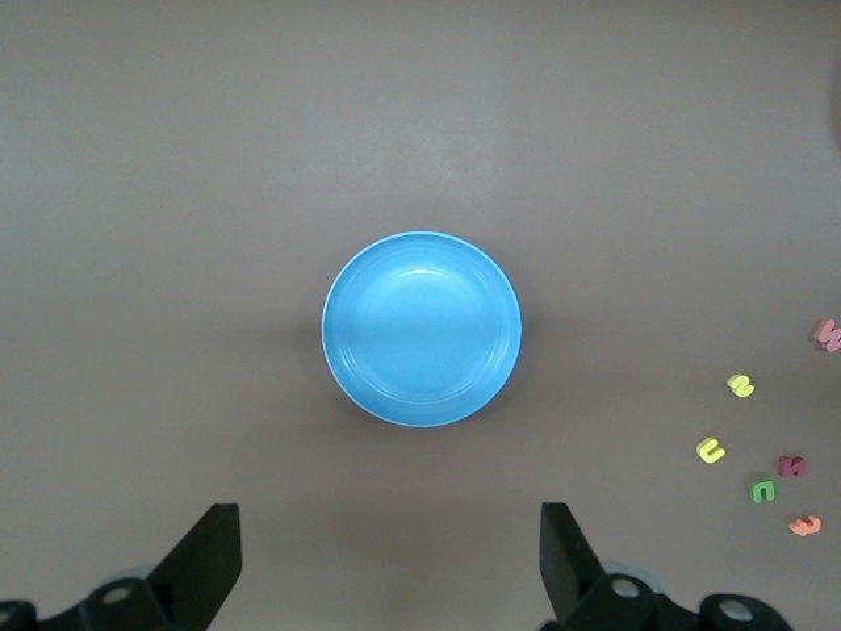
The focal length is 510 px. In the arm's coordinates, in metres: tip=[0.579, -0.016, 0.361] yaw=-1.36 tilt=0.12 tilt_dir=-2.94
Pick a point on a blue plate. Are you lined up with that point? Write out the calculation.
Blue plate: pixel (422, 327)
Spot straight below the gripper: (414, 308)
Offset right in the picture ≈ 0.008 m
Offset up in the picture ≈ -0.020 m
Picture right, in the arm's axes = (cos(yaw), sin(yaw)) = (cos(-1.36), sin(-1.36)) = (0.209, -0.978)
Picture up, in the arm's axes = (-sin(yaw), cos(yaw)) = (0.978, 0.209)
Move = offset right · picture right + offset up · picture up = 0.008 · (0.209, -0.978) + (-0.020) · (0.978, 0.209) = (-0.018, -0.012) m
Goal = tip + move = (0.579, -0.016) + (-0.018, -0.012) = (0.561, -0.028) m
Distance to move = √((-0.018)² + (-0.012)²) = 0.022 m
Lined up (within 0.02 m)? 0.022 ≥ 0.02, so no
